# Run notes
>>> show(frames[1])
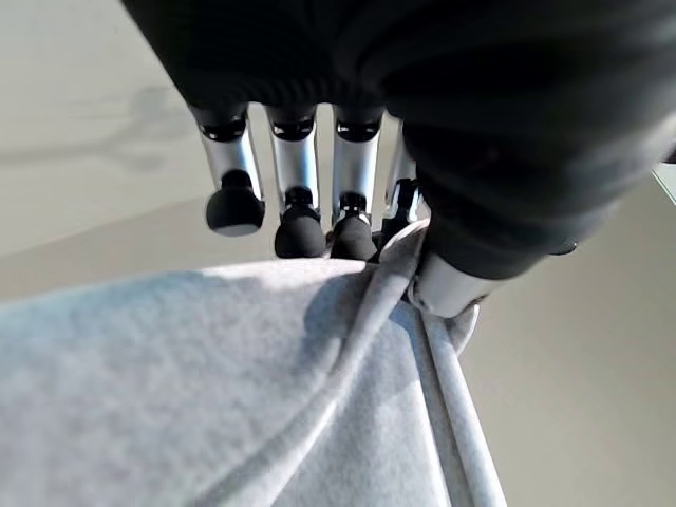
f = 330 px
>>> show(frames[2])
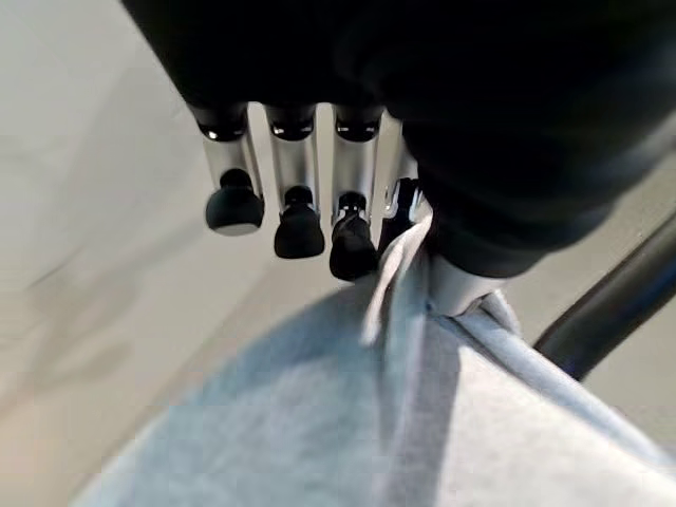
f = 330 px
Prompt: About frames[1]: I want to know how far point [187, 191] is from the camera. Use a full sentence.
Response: Point [187, 191] lies at roughly 0.636 m from the camera.

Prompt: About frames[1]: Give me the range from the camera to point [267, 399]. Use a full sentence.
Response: As far as I can tell, point [267, 399] is 0.091 m from the camera.

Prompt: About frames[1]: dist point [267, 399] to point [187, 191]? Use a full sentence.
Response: The 3D distance between point [267, 399] and point [187, 191] comes to 0.642 m.

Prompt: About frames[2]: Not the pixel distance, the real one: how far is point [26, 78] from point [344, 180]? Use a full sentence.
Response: The actual distance between point [26, 78] and point [344, 180] is close to 0.270 m.

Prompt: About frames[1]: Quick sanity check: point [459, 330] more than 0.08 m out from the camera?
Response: yes

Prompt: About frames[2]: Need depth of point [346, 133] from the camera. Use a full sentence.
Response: The camera is separated from point [346, 133] by 0.113 m.

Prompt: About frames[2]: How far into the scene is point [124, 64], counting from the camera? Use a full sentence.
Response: The distance from the camera to point [124, 64] is 0.281 m.

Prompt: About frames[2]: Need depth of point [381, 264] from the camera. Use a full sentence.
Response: The distance between the lens and point [381, 264] is 0.110 m.

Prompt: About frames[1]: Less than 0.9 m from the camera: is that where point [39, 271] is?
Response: yes

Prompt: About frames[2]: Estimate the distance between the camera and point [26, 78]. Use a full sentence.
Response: As far as I can tell, point [26, 78] is 0.233 m from the camera.

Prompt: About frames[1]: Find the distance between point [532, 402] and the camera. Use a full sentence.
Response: As far as I can tell, point [532, 402] is 0.621 m from the camera.

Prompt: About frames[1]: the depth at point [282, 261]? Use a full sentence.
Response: Relative to the camera, point [282, 261] sits at a depth of 0.109 m.

